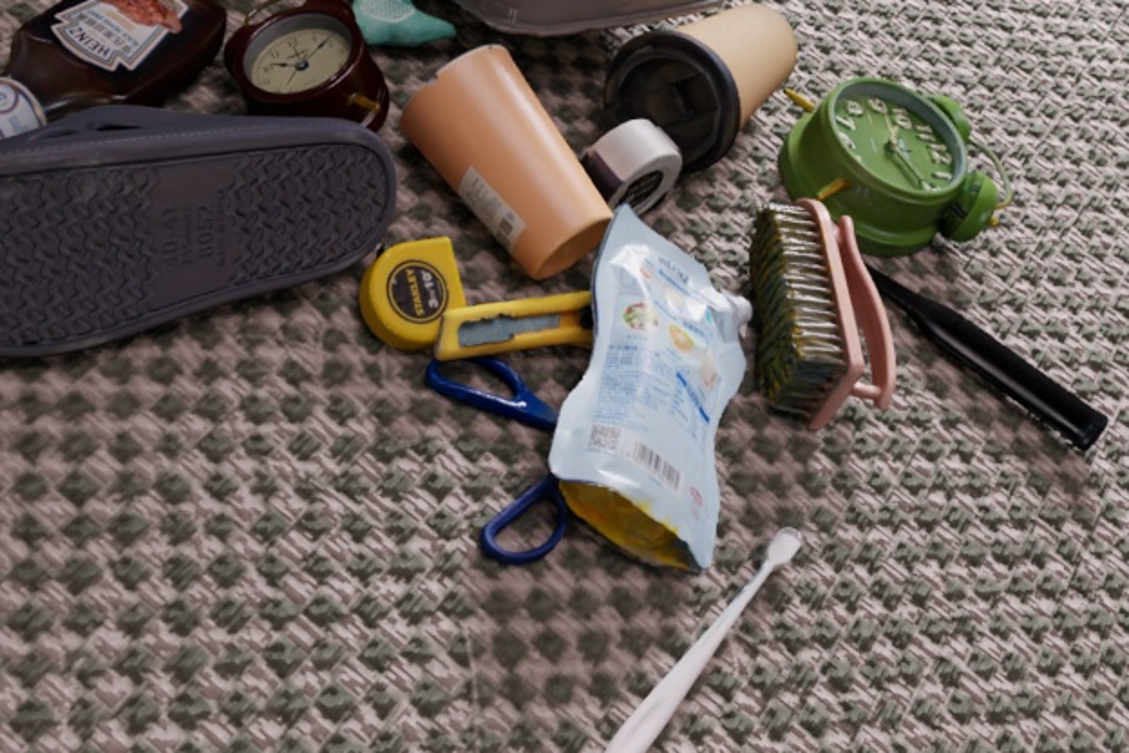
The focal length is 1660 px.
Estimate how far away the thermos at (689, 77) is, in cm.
105.6
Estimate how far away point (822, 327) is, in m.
0.942
